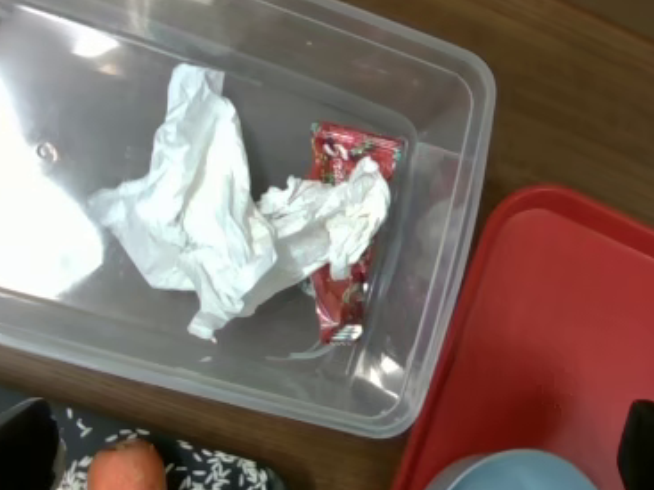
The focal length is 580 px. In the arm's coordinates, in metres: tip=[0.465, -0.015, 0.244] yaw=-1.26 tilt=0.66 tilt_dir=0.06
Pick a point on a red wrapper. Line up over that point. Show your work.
Red wrapper: pixel (346, 145)
Spot straight below the gripper: (260, 359)
Gap right in the picture ≈ 0.046 m
Gap up in the picture ≈ 0.126 m
Picture right, in the arm's axes = (cos(yaw), sin(yaw)) = (cos(-1.26), sin(-1.26)) = (0.306, -0.952)
Picture up, in the arm's axes = (-sin(yaw), cos(yaw)) = (0.952, 0.306)
Move = gap right × picture right + gap up × picture up = 0.046 × (0.306, -0.952) + 0.126 × (0.952, 0.306) = (0.134, -0.005) m
Target = tip + move = (0.465, -0.015) + (0.134, -0.005) = (0.599, -0.020) m
Distance to move = √(0.134² + (-0.005)²) = 0.134 m
Already lined up (within 0.02 m)? 0.134 ≥ 0.02, so no
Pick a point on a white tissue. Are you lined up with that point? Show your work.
White tissue: pixel (227, 250)
Spot straight below the gripper: (260, 359)
Gap right in the picture ≈ -0.022 m
Gap up in the picture ≈ 0.057 m
Picture right, in the arm's axes = (cos(yaw), sin(yaw)) = (cos(-1.26), sin(-1.26)) = (0.306, -0.952)
Picture up, in the arm's axes = (-sin(yaw), cos(yaw)) = (0.952, 0.306)
Move = gap right × picture right + gap up × picture up = -0.022 × (0.306, -0.952) + 0.057 × (0.952, 0.306) = (0.048, 0.038) m
Target = tip + move = (0.465, -0.015) + (0.048, 0.038) = (0.513, 0.023) m
Distance to move = √(0.048² + 0.038²) = 0.061 m
Lined up (within 0.02 m)? 0.061 ≥ 0.02, so no
